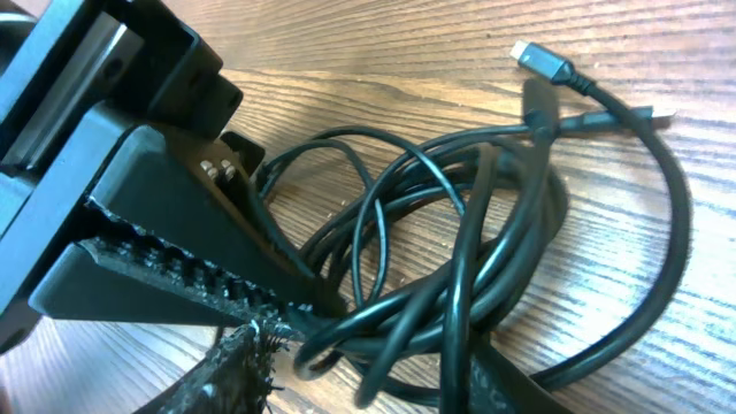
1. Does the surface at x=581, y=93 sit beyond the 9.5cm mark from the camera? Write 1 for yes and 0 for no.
1
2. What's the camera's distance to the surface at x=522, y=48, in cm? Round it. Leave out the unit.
18
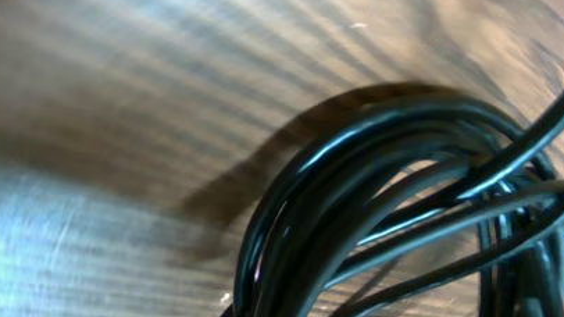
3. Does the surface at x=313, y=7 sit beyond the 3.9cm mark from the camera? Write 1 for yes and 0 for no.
1
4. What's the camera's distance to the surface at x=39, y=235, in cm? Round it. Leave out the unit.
9
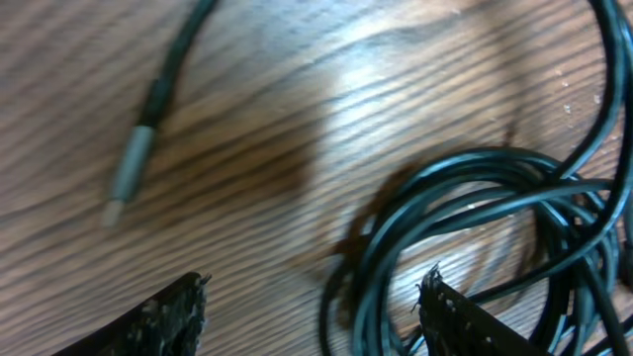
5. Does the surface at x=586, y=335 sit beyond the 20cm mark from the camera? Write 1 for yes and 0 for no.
0
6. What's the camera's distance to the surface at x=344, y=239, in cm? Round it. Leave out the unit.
13
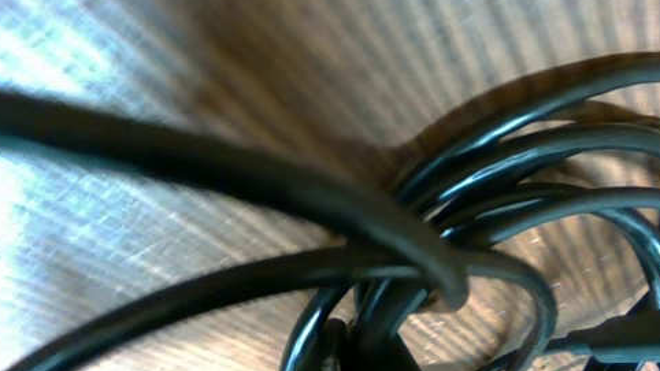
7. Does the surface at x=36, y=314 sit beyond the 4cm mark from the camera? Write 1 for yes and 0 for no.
1
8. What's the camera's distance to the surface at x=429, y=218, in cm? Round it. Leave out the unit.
8
